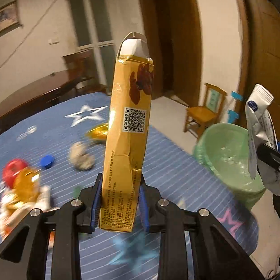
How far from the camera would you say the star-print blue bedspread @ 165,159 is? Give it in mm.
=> Approximately 282 mm
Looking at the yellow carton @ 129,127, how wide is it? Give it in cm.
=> Approximately 2.6 cm
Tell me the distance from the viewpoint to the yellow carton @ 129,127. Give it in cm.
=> Approximately 8.7 cm
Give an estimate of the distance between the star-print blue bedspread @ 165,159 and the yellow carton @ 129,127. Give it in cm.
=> Approximately 22.0 cm
